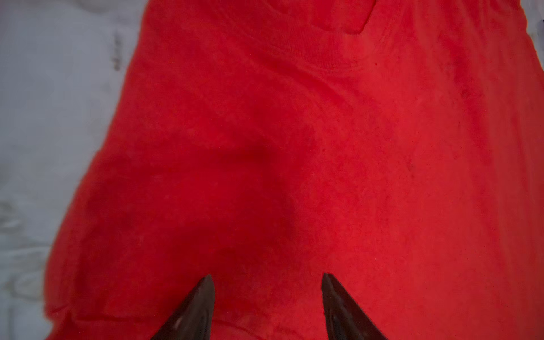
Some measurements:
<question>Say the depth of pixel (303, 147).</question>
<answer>Maybe 0.124 m.</answer>
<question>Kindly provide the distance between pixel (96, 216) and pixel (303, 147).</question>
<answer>Close to 0.113 m.</answer>
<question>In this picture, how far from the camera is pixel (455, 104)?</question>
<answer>I'd say 0.181 m.</answer>
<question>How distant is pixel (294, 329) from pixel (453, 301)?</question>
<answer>It's about 0.160 m.</answer>
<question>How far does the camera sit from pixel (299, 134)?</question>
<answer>It's about 0.123 m away.</answer>
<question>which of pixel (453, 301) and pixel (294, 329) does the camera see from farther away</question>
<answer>My answer is pixel (453, 301).</answer>
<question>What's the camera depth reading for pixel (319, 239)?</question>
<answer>Somewhere near 0.126 m.</answer>
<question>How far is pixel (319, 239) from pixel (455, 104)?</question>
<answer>I'd say 0.185 m.</answer>
